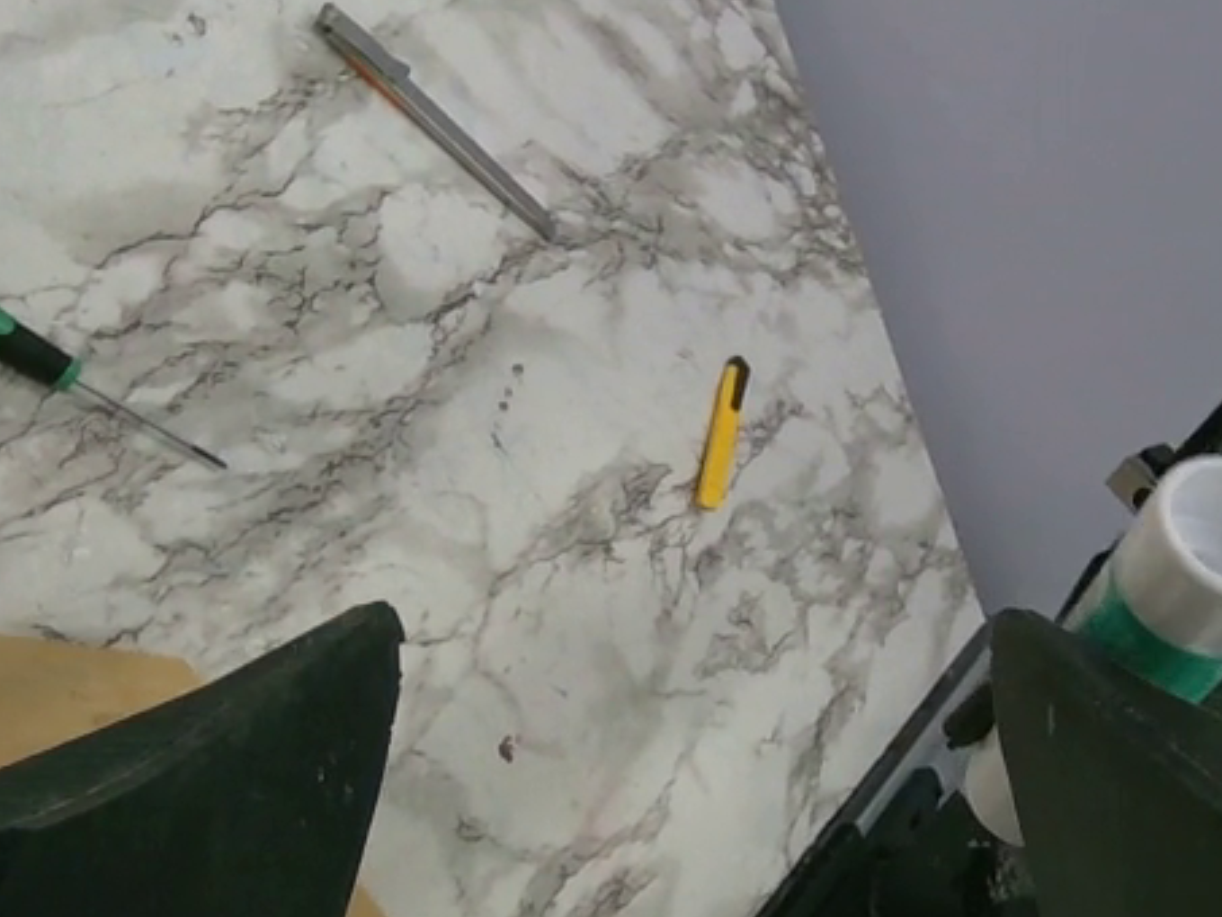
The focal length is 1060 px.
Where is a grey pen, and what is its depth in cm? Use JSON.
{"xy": [335, 25], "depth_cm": 39.4}
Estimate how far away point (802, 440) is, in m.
0.63
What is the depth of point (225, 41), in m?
0.36
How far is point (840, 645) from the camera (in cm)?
61.3
